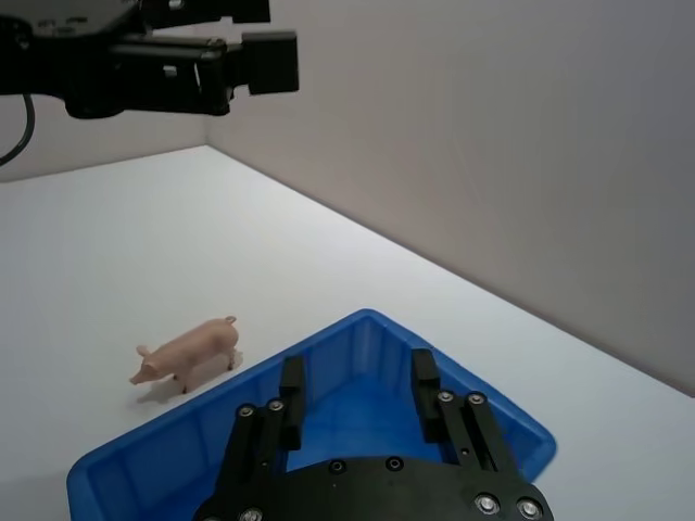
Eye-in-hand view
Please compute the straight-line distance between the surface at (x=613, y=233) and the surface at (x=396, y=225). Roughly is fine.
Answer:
27 centimeters
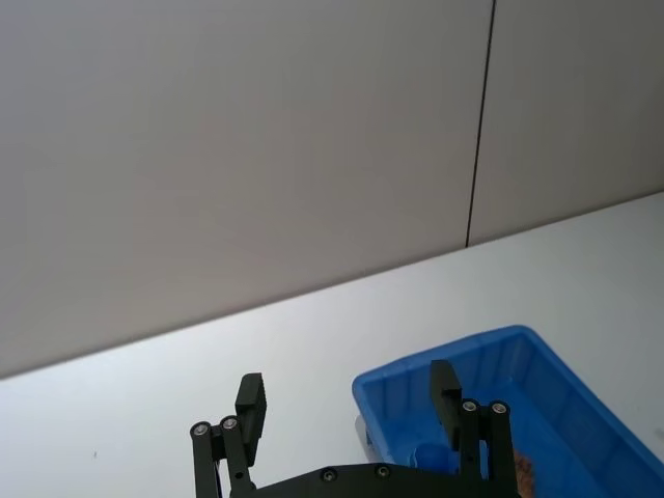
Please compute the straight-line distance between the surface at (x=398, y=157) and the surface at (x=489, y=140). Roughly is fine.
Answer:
13 centimeters
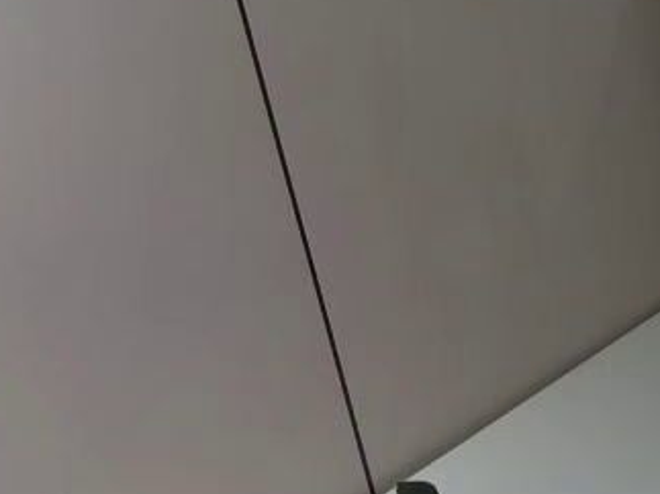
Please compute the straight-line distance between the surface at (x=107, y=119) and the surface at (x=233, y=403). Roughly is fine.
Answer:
21 centimeters
